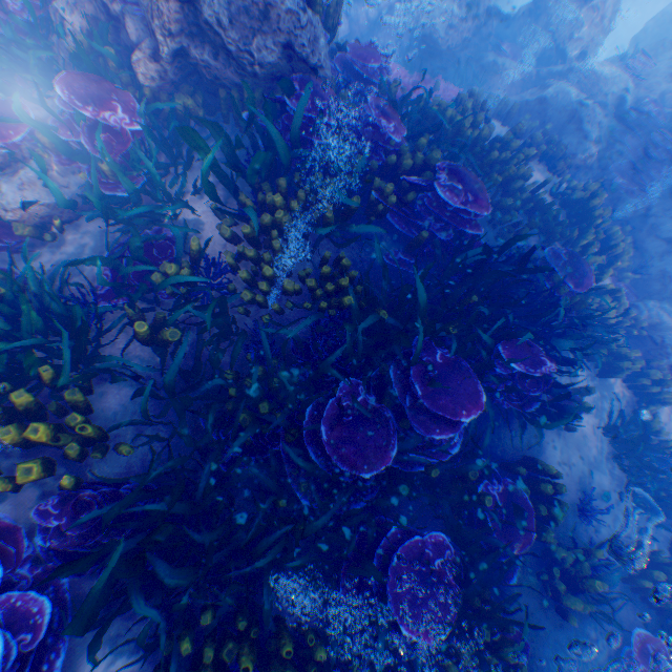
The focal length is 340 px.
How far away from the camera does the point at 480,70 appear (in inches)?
475

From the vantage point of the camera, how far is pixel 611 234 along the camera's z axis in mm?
8594

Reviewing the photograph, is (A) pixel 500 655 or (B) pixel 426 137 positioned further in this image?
(B) pixel 426 137

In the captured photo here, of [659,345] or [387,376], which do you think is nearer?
[387,376]

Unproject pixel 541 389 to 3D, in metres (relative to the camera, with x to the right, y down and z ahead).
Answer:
(3.02, 0.78, 4.94)

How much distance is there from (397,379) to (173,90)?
18.1 feet

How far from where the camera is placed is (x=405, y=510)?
475 cm

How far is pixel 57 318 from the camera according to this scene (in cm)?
385

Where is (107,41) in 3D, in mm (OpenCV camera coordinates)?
(-3414, -4403, 5023)

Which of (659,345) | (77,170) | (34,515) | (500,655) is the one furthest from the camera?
(659,345)

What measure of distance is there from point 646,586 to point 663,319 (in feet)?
19.2

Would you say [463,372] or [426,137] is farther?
[426,137]

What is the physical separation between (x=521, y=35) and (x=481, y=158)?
1033cm

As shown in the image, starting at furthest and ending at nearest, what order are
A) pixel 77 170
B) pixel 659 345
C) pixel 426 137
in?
pixel 659 345
pixel 426 137
pixel 77 170

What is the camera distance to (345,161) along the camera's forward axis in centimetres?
497

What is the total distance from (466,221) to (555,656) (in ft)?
20.8

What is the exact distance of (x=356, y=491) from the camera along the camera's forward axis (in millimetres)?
4371

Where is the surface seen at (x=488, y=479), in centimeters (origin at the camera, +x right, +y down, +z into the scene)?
(220, 206, 484)

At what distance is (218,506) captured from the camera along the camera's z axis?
11.6 ft

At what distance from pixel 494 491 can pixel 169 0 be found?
7758 millimetres

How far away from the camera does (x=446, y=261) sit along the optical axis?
17.1 ft

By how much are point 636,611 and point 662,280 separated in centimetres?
789

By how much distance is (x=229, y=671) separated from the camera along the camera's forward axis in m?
3.34
